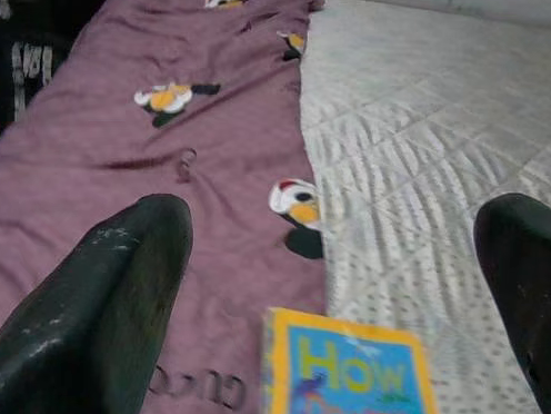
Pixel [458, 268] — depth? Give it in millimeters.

543 mm

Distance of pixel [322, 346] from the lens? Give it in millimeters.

422 mm

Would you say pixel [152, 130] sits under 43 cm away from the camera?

no

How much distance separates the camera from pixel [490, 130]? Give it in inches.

31.3 in

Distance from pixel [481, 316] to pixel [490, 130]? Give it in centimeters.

42.9 cm

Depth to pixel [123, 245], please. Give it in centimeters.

7.4 cm

